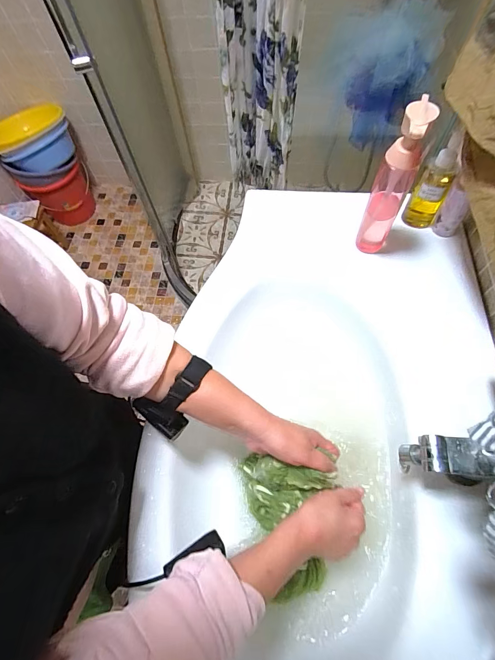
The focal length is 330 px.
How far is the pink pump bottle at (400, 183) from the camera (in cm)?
49.1
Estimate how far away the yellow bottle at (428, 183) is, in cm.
55.2
